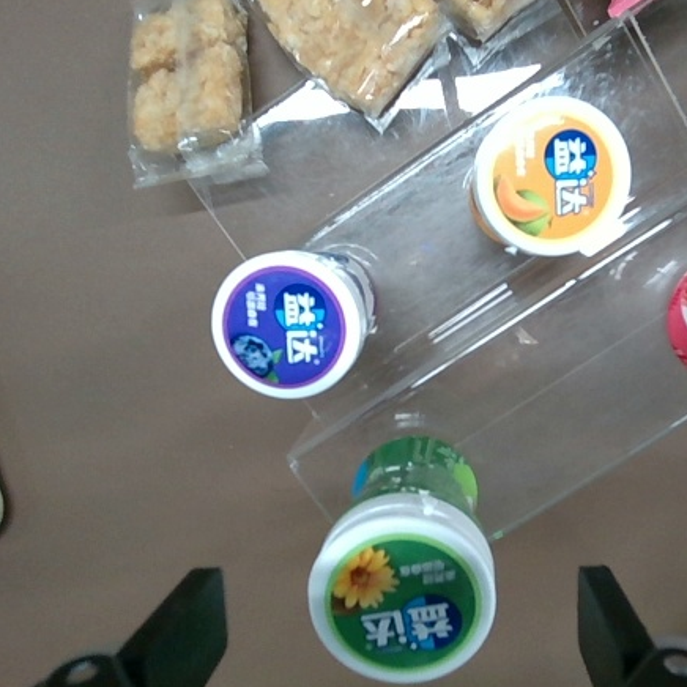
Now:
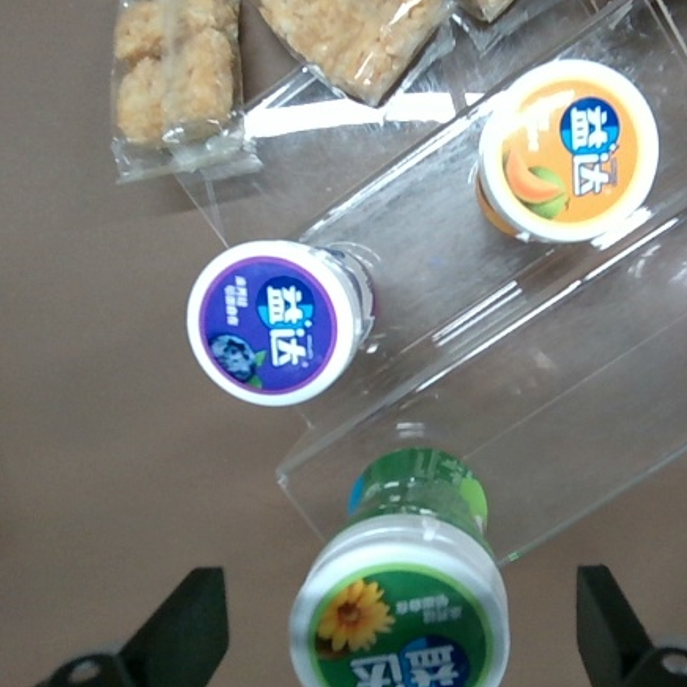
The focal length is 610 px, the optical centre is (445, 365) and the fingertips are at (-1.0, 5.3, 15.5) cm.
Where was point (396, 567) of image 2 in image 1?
[400, 537]
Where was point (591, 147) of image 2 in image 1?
[572, 173]
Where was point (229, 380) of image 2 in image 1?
[249, 375]
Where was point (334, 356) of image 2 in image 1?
[343, 355]
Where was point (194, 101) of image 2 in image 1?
[207, 112]
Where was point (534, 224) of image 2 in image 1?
[521, 240]
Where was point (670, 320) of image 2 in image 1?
[642, 323]
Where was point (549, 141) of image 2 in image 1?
[534, 167]
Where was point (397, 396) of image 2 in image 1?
[397, 389]
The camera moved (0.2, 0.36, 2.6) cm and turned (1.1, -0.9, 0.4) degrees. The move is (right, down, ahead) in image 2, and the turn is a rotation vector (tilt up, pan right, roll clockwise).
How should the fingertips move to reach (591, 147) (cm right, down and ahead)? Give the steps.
In image 1: (572, 173)
Lens distortion: small
Corrected for the turn = (572, 173) rotated by (-1.1, 0.9, -0.4) degrees = (580, 184)
Parallax in y = 184 - 147 = 37 px
Pixels from centre = 184 - 365 = -181 px
Depth = (focal length * move down - pixels from centre * move ahead) / parallax = (610 * 0.36 - (-181) * 2.6) / 37 = (219.6 - (-470.6)) / 37 = 690.2 / 37 = 18.7 cm
Right of the camera = (x - centre x) * depth / focal length = (591 - 445) * 18.7 / 610 = 4.5 cm
Down from the camera = (y - centre y) * depth / focal length = (147 - 365) * 18.7 / 610 = -6.7 cm
Offset = (right, down, depth) - fingertips = (4.5, -6.7, 18.7) - (-1.0, 5.3, 15.5) = (5.5, -12.0, 3.2) cm
Is that point where the fingertips would close? no
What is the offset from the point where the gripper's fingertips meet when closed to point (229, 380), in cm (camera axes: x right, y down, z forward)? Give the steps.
In image 1: (249, 375)
Lens distortion: small
Corrected for the turn = (249, 375) rotated by (-1.1, 0.9, -0.4) degrees = (260, 388)
Parallax in x = 260 - 229 = 31 px
Pixels from centre = 260 - 445 = -185 px
Depth = (focal length * move right - pixels from centre * move ahead) / parallax = (610 * 0.2 - (-185) * 2.6) / 31 = (122 - (-481)) / 31 = 603 / 31 = 19.5 cm
Right of the camera = (x - centre x) * depth / focal length = (229 - 445) * 19.5 / 610 = -6.9 cm
Down from the camera = (y - centre y) * depth / focal length = (380 - 365) * 19.5 / 610 = 0.5 cm
Offset = (right, down, depth) - fingertips = (-6.9, 0.5, 19.5) - (-1.0, 5.3, 15.5) = (-5.9, -4.8, 4.0) cm
Is that point where the fingertips would close? no
